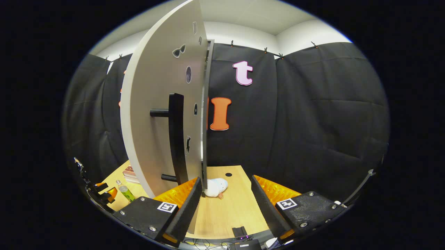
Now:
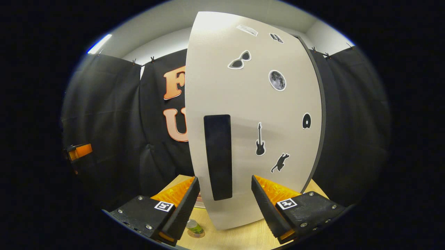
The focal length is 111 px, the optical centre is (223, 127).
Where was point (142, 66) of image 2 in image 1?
[111, 62]
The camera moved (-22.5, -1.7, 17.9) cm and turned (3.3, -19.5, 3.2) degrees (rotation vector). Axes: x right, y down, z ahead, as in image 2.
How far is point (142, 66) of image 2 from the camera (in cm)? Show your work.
In image 1: (111, 62)
Lens distortion: too large to triangulate
Depth by eye ≈ 58.7 cm
